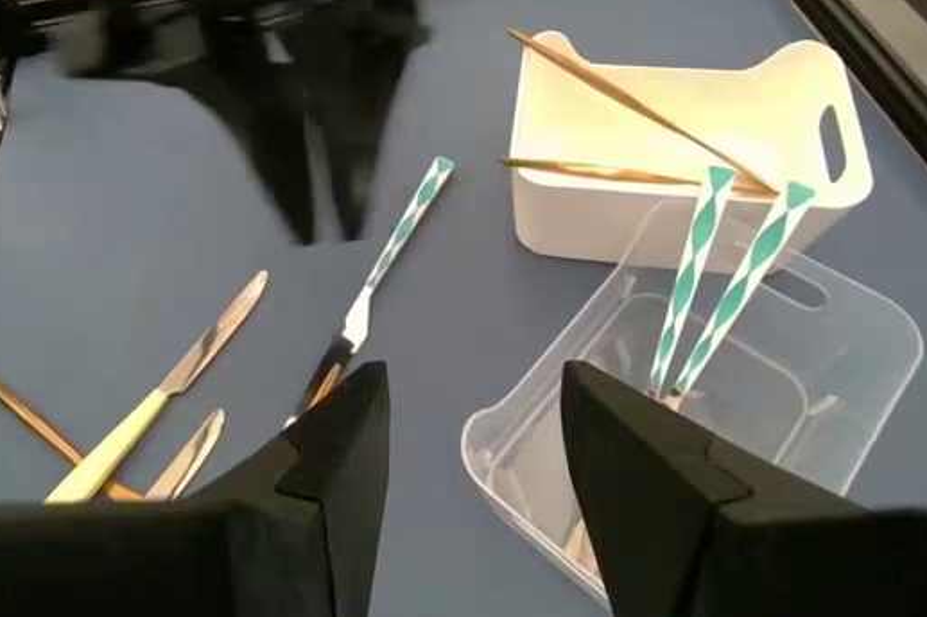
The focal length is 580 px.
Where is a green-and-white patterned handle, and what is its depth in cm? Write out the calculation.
Pixel: (795, 203)
Edges: (674, 386), (803, 186)
Span in the image = √((803 − 674)² + (386 − 186)²) = 238 px
Actual span ≈ 11.8 cm
Depth = focal length × actual span ÷ span in the image = 580 × 11.8 ÷ 238 = 28.8 cm
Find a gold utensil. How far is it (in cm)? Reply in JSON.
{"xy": [97, 467], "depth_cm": 34.4}
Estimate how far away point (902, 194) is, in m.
0.40
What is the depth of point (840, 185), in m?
0.32
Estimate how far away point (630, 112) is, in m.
0.40
